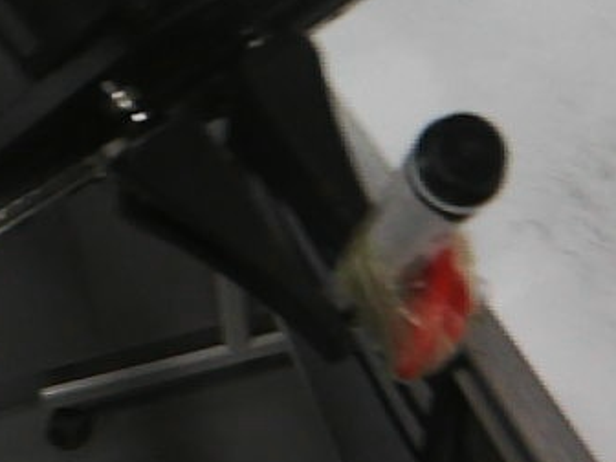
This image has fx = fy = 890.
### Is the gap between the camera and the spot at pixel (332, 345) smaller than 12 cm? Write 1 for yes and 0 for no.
0

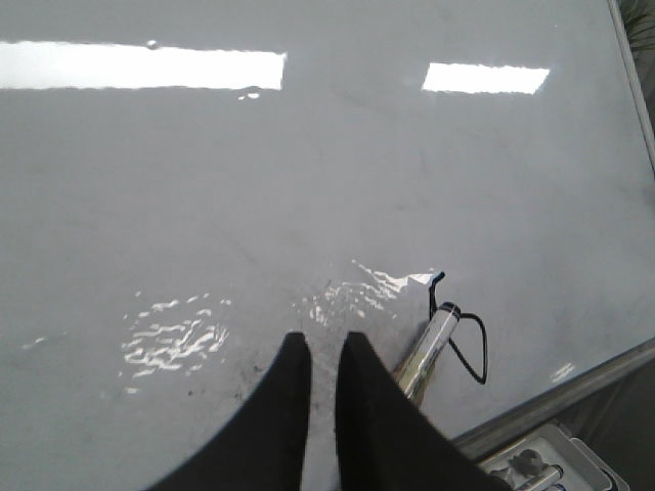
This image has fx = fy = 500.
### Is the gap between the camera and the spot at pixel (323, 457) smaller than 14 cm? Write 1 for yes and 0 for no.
0

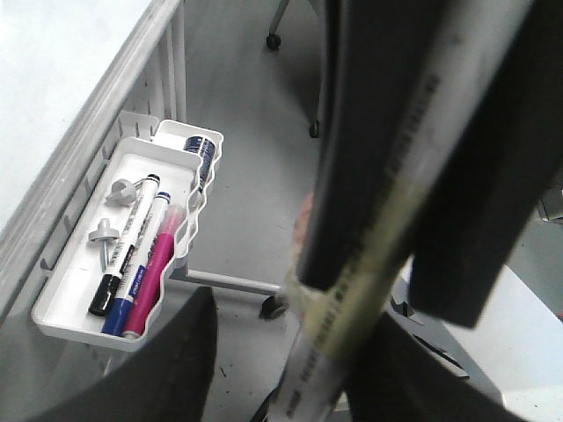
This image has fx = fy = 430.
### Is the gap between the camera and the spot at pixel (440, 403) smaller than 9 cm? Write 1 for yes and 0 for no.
1

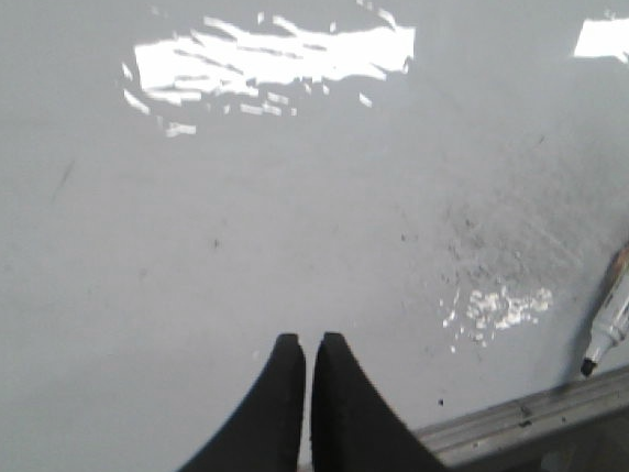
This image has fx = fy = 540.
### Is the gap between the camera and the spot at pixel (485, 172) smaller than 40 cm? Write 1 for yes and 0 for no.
1

